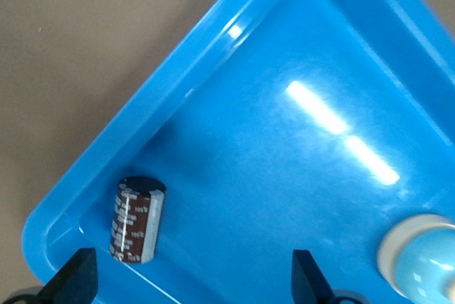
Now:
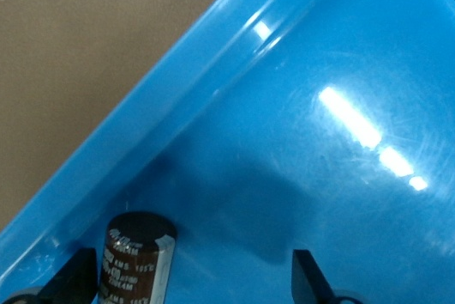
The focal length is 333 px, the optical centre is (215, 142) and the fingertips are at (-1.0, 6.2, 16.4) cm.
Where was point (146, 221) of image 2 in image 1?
[144, 180]
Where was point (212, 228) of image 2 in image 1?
[191, 184]
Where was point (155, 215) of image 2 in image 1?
[150, 178]
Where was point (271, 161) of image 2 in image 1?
[232, 135]
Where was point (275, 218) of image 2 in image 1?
[237, 175]
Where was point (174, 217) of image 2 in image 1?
[163, 178]
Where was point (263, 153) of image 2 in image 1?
[227, 130]
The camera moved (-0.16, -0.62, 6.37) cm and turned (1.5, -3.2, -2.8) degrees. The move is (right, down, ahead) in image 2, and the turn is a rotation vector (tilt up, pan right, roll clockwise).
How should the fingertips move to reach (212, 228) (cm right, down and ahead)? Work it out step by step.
Match in image 1: (191, 184)
Lens distortion: small
Without the rotation = (191, 184) rotated by (-1.5, 3.2, 2.8) degrees = (207, 192)
Parallax in y = 192 - 228 = -36 px
Pixels from centre = 192 - 142 = 50 px
Depth = (focal length * move down - pixels from centre * move ahead) / parallax = (333 * (-0.62) - 50 * 6.37) / (-36) = (-206.46 - 318.5) / (-36) = -524.96 / (-36) = 14.6 cm
Right of the camera = (x - centre x) * depth / focal length = (212 - 215) * 14.6 / 333 = -0.1 cm
Down from the camera = (y - centre y) * depth / focal length = (228 - 142) * 14.6 / 333 = 3.8 cm
From the fingertips = (right, down, depth) - fingertips = (-0.1, 3.8, 14.6) - (-1.0, 6.2, 16.4) = (0.9, -2.4, -1.8) cm
Would closing now pinch that exact spot? no
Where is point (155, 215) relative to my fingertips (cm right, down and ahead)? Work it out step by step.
Match in image 1: (150, 178)
Lens distortion: small
Without the rotation = (150, 178) rotated by (-1.5, 3.2, 2.8) degrees = (167, 184)
Parallax in y = 184 - 215 = -31 px
Pixels from centre = 184 - 142 = 42 px
Depth = (focal length * move down - pixels from centre * move ahead) / parallax = (333 * (-0.62) - 42 * 6.37) / (-31) = (-206.46 - 267.54) / (-31) = -474 / (-31) = 15.3 cm
Right of the camera = (x - centre x) * depth / focal length = (155 - 215) * 15.3 / 333 = -2.8 cm
Down from the camera = (y - centre y) * depth / focal length = (215 - 142) * 15.3 / 333 = 3.4 cm
From the fingertips = (right, down, depth) - fingertips = (-2.8, 3.4, 15.3) - (-1.0, 6.2, 16.4) = (-1.8, -2.8, -1.1) cm
Would closing now pinch that exact spot? no
